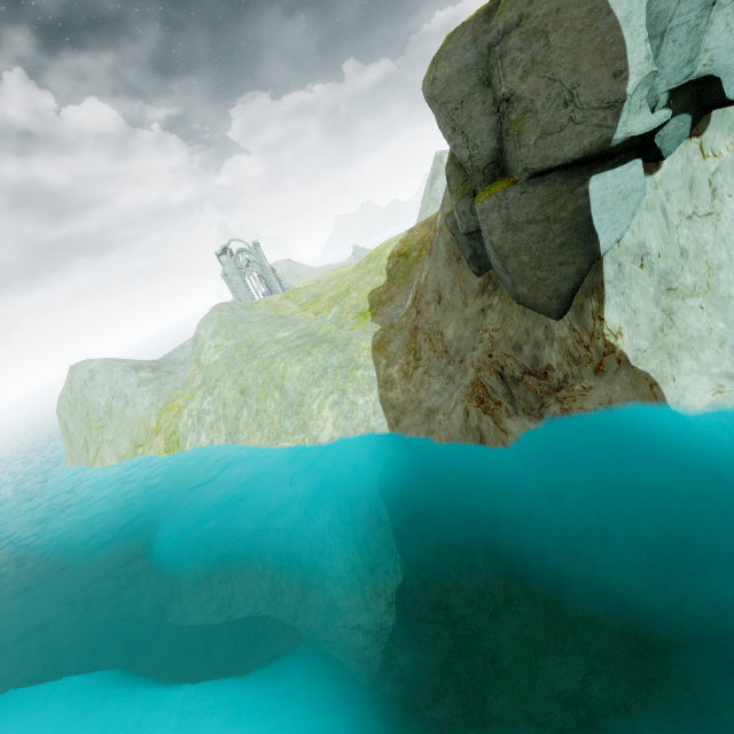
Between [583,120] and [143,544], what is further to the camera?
[143,544]

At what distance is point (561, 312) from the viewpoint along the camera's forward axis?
13.7 meters

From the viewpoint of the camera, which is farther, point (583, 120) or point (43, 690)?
point (43, 690)

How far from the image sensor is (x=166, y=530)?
75.8ft

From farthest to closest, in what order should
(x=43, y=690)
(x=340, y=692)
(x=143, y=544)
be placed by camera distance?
(x=143, y=544)
(x=43, y=690)
(x=340, y=692)

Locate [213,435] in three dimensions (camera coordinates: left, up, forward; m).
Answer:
(10.96, -4.89, 26.28)

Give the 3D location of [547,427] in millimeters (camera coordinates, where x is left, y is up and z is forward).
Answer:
(-6695, -2232, 13602)

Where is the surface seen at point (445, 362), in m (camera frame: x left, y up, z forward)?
(-3.67, 0.19, 17.16)

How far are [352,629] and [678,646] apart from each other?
10641 millimetres

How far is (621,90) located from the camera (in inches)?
402

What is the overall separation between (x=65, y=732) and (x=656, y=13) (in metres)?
26.1

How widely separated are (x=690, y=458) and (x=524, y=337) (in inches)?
248

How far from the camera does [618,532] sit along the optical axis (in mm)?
11562

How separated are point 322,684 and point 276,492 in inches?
369

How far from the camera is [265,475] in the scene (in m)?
21.1

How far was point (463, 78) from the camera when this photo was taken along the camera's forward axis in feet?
40.2

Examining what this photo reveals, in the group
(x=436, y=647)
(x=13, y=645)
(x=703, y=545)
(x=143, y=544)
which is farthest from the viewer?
(x=13, y=645)

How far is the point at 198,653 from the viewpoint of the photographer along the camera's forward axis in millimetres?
18531

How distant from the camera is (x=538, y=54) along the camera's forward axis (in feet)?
35.3

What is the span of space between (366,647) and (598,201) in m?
18.2

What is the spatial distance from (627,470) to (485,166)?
11.3 metres

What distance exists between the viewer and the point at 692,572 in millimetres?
10172
